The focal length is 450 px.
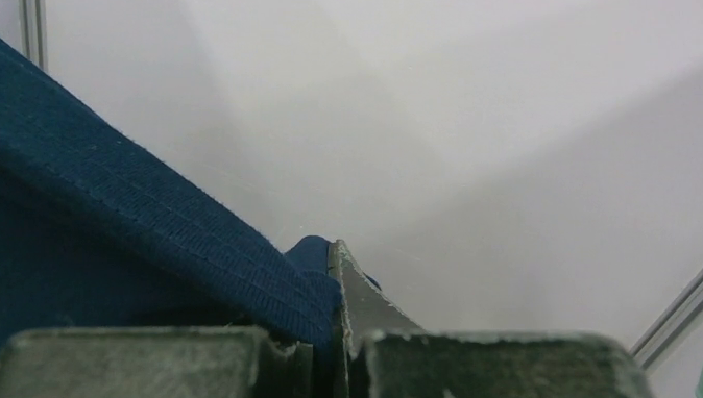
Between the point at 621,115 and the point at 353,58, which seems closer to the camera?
the point at 621,115

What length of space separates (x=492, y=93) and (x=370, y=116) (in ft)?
0.602

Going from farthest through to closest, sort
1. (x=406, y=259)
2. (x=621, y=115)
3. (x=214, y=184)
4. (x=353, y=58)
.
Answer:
(x=214, y=184)
(x=406, y=259)
(x=353, y=58)
(x=621, y=115)

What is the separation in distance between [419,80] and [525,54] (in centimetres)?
14.5

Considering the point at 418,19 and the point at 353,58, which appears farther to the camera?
the point at 353,58

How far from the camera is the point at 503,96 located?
64.5 cm

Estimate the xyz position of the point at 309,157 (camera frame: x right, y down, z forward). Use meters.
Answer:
(-0.074, -0.071, 0.775)

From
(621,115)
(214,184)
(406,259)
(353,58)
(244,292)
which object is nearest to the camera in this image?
(244,292)

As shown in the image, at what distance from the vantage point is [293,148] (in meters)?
0.776

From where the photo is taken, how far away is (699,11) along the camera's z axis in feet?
1.785

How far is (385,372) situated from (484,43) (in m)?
0.658

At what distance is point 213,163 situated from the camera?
33.02 inches

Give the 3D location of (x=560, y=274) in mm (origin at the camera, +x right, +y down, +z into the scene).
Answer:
(327, 118, 720)

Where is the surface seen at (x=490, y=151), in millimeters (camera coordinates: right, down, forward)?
(206, -71, 679)

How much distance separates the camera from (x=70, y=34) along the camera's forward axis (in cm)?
82.5

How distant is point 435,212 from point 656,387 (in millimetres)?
408

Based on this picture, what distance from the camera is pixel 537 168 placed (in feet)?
2.192

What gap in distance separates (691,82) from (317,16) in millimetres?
501

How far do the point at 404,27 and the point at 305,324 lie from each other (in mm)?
634

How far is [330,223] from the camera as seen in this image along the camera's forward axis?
81.2 centimetres

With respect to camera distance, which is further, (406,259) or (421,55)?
(406,259)

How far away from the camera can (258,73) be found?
29.24 inches

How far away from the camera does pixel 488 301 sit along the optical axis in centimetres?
77.6
